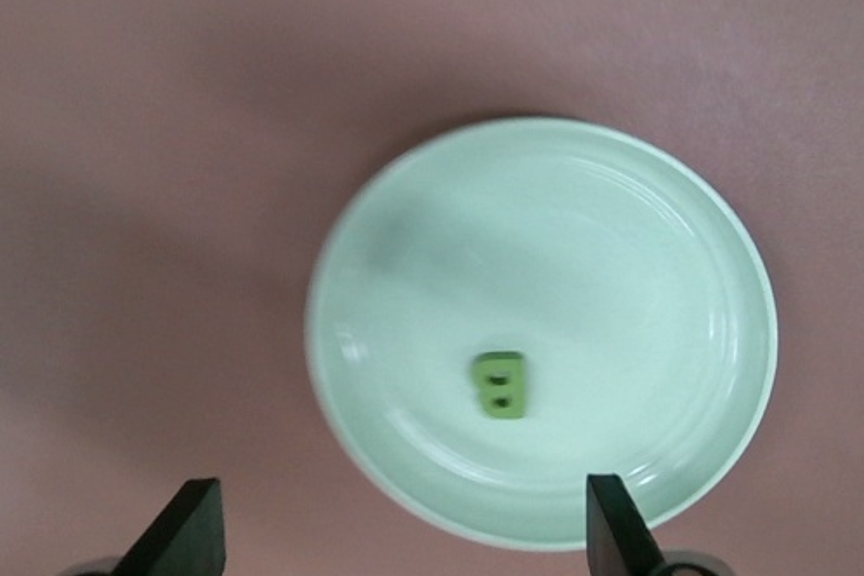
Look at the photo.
Lining my fingers up with the round light-green plastic plate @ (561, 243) takes a sideways move of 61 millimeters to the right.
Counting only the direction the gripper points, the round light-green plastic plate is ahead of the jaw tips by 133 millimeters.
